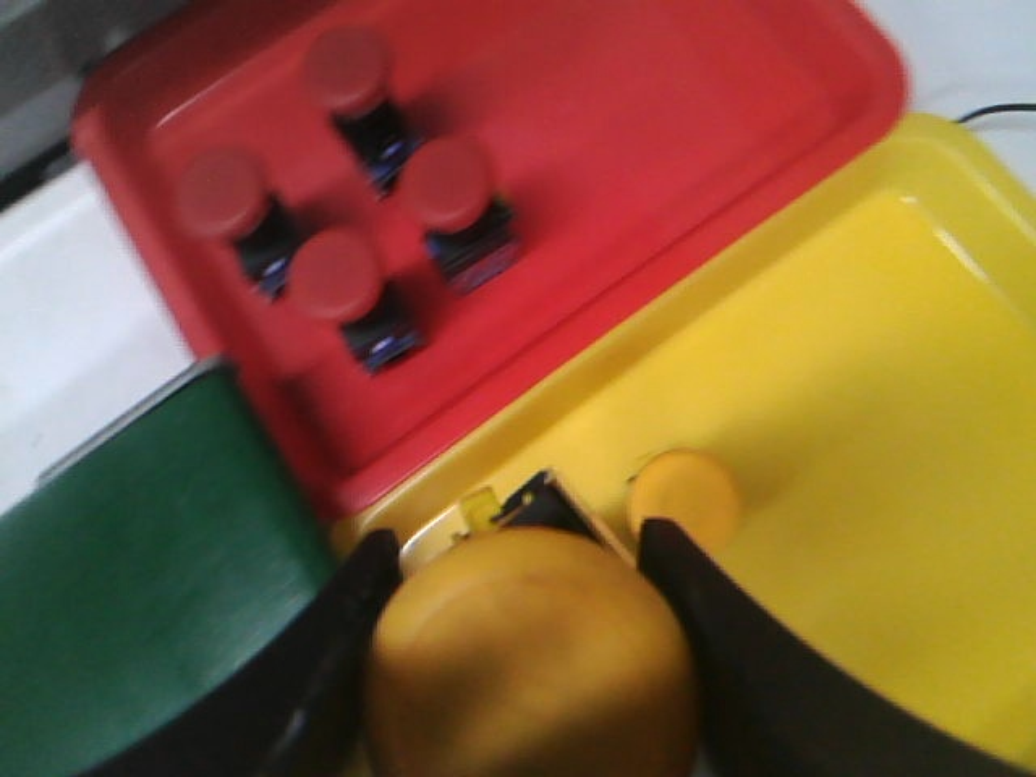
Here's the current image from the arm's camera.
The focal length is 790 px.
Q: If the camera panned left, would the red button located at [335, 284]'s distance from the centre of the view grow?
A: no
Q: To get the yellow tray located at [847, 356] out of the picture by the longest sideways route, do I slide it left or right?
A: left
